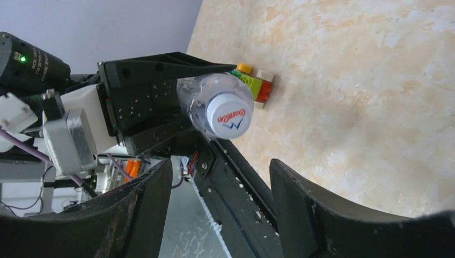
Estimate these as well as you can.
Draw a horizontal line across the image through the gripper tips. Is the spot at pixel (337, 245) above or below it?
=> Below
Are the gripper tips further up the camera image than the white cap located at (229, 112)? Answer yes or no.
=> No
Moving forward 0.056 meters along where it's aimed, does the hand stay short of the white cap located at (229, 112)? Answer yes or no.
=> No
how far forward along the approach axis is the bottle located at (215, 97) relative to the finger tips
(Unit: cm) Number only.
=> 4.9
